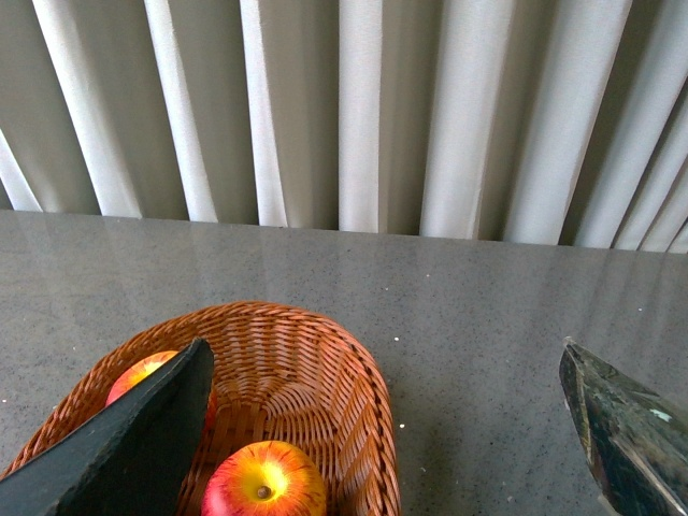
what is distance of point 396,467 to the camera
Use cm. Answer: 26.3 cm
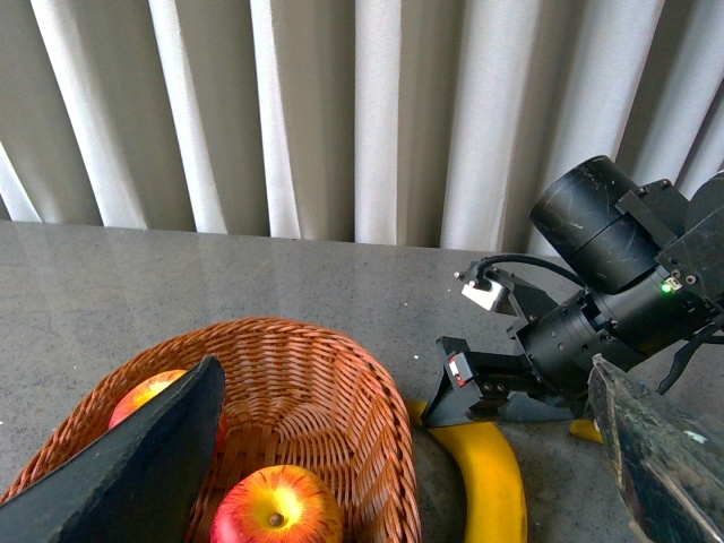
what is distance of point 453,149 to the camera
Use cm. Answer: 60.9 cm
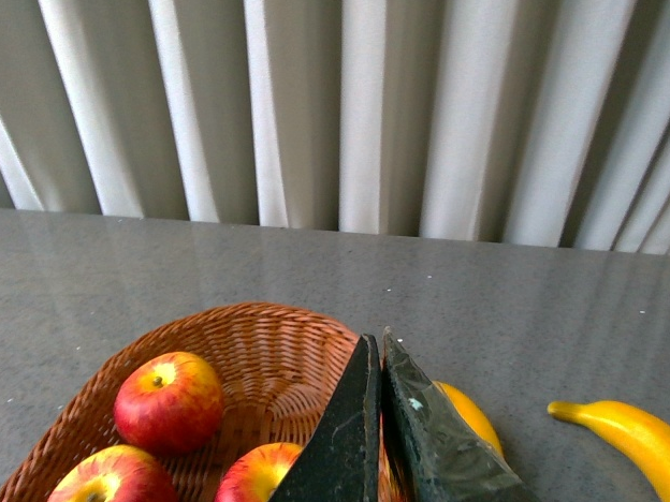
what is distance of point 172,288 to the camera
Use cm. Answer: 54.7 cm
